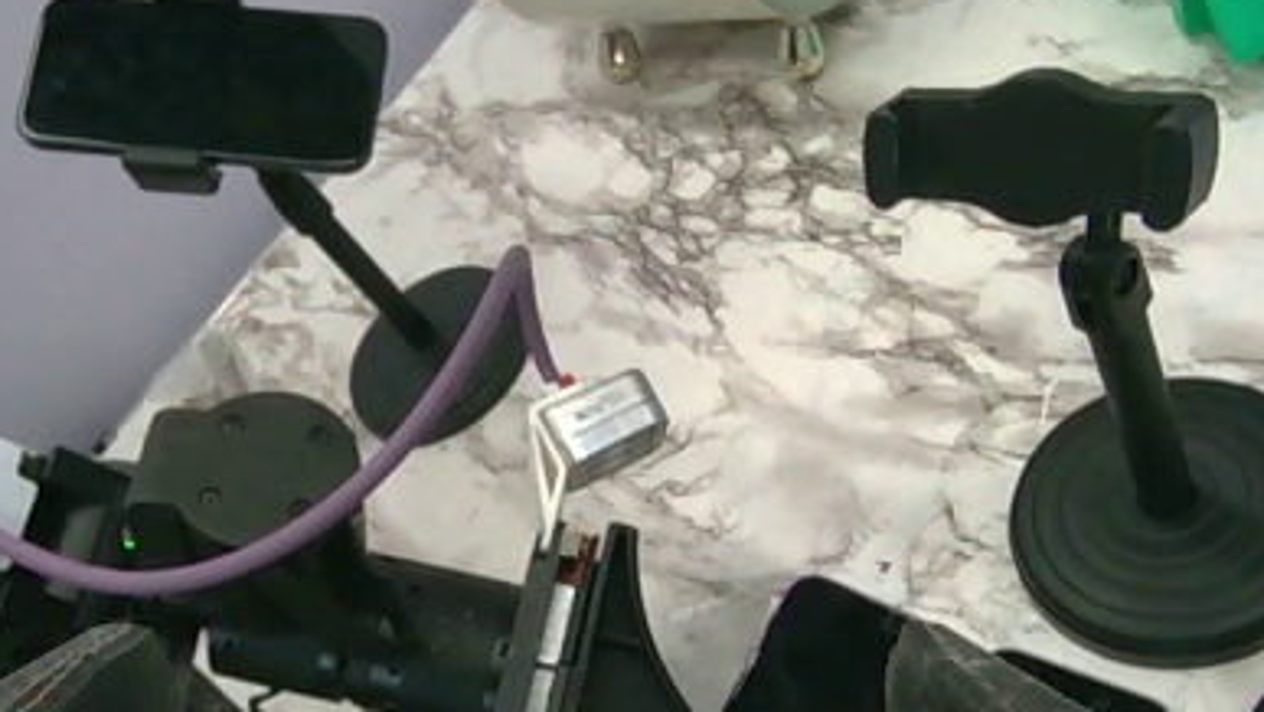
Q1. Estimate the actual length of the phone near 223,83.
A1. 144 millimetres

